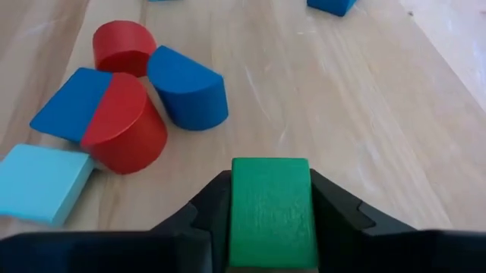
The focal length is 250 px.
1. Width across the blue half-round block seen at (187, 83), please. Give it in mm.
39 mm.
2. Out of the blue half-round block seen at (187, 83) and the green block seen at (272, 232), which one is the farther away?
The blue half-round block.
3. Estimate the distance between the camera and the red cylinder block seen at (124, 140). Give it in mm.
95 mm.
